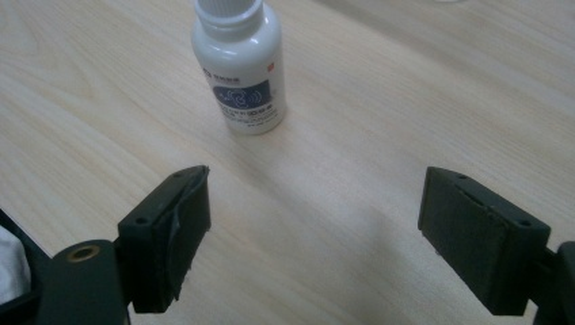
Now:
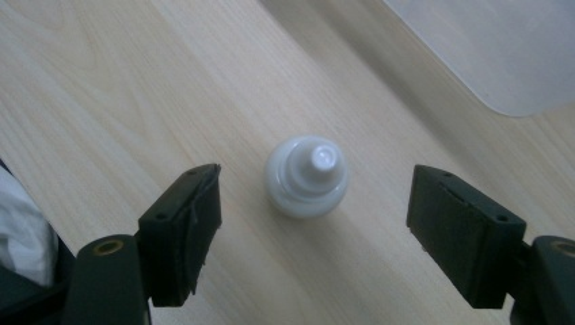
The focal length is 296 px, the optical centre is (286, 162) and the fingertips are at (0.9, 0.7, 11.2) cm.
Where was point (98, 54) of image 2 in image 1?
[41, 41]
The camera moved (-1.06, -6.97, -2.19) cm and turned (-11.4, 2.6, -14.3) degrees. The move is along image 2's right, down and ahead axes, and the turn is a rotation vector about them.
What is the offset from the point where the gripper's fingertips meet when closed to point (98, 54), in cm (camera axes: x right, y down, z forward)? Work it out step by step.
Same point in image 1: (41, 41)
Lens distortion: small
Without the rotation = (41, 41) rotated by (11.4, -2.6, 14.3) degrees = (34, -114)
Disparity in y = -114 - 54 = -168 px
Pixels from centre = -114 - 162 = -276 px
Depth = (focal length * move down - pixels from centre * move ahead) / disparity = (296 * (-6.97) - (-276) * (-2.19)) / (-168) = (-2063.12 - 604.44) / (-168) = -2667.56 / (-168) = 15.9 cm
Right of the camera ≈ -10.3 cm
Down from the camera ≈ -5.8 cm
Offset = (right, down, depth) - fingertips = (-10.3, -5.8, 15.9) - (0.9, 0.7, 11.2) = (-11.2, -6.5, 4.7) cm
Between the fingers? no
